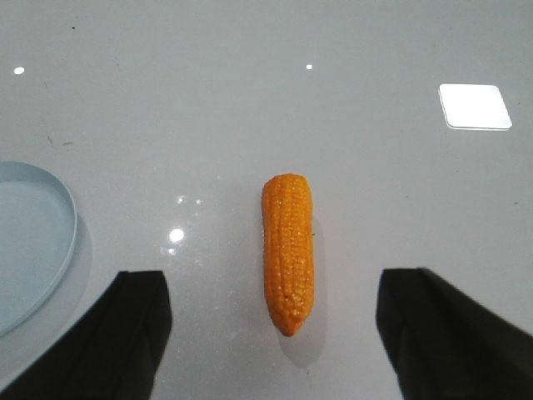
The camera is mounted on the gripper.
The span of the corn at (287, 203) from edge to edge is 38 millimeters.
Taking its longest dimension, the corn at (287, 203) measures about 131 millimeters.
Measured from the camera, the farther of the corn at (287, 203) and the plate at (37, 207) is the plate.
